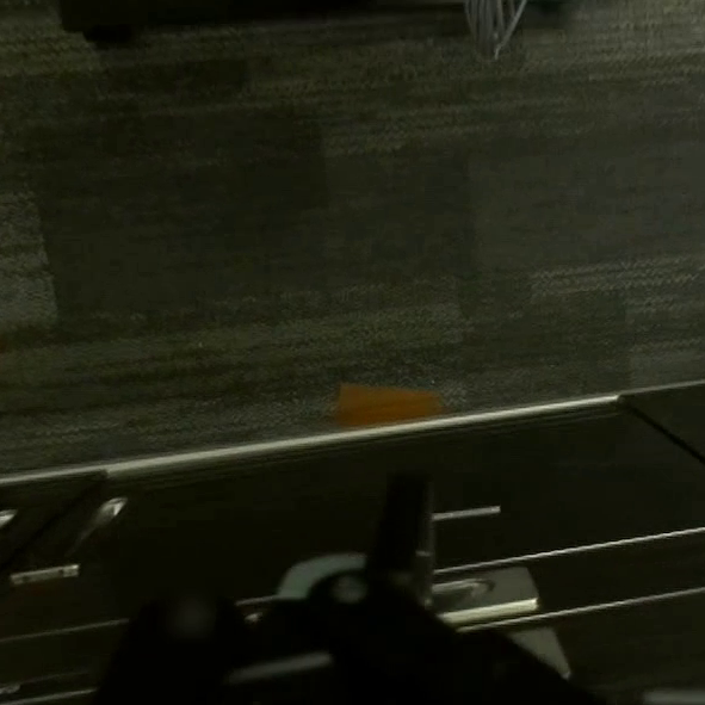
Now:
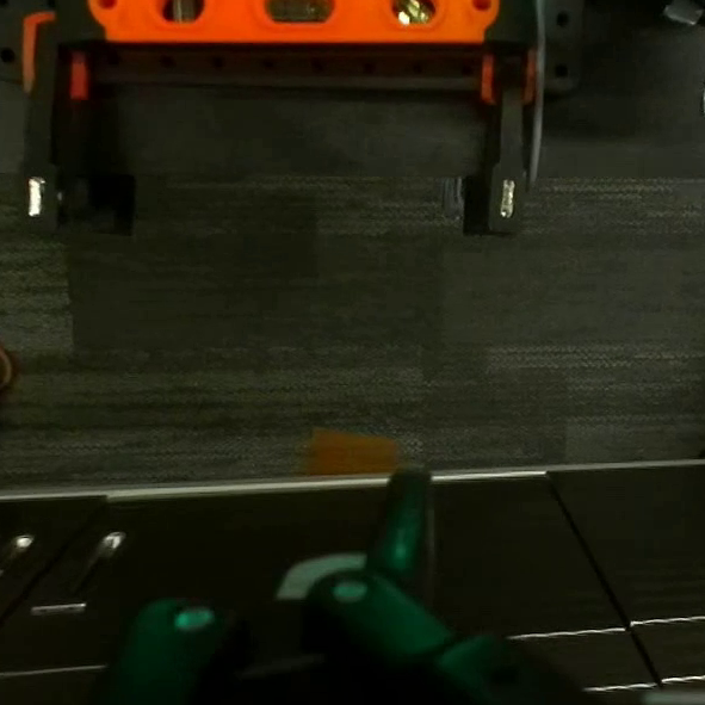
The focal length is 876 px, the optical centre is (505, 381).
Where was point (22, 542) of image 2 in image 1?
[2, 517]
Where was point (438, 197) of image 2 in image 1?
[457, 100]
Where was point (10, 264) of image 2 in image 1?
out of view
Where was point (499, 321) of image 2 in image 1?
[540, 240]
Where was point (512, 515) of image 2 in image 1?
[592, 433]
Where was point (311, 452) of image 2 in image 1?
[340, 414]
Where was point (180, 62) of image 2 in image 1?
out of view
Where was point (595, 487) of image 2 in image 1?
[682, 400]
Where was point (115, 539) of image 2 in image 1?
[115, 506]
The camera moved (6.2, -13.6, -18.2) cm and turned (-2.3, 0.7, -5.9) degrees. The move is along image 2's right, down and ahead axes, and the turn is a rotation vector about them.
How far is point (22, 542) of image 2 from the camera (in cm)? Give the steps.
In image 1: (2, 517)
Lens distortion: small
With the camera's turn undone = (2, 517) rotated by (2.3, -0.7, 5.9) degrees = (-20, 429)
Shift in y = 429 - 542 = -113 px
Pixels from centre = 429 - 381 = 48 px
Depth = (focal length * move down - pixels from centre * move ahead) / shift = (876 * (-13.6) - 48 * (-18.2)) / (-113) = (-11913.6 - (-873.6)) / (-113) = -11040 / (-113) = 97.7 cm
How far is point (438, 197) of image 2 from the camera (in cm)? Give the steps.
In image 1: (457, 100)
Lens distortion: small
With the camera's turn undone = (457, 100) rotated by (2.3, -0.7, 5.9) degrees = (477, 57)
Shift in y = 57 - 197 = -140 px
Pixels from centre = 57 - 381 = -324 px
Depth = (focal length * move down - pixels from centre * move ahead) / shift = (876 * (-13.6) - (-324) * (-18.2)) / (-140) = (-11913.6 - 5896.8) / (-140) = -17810.4 / (-140) = 127.2 cm
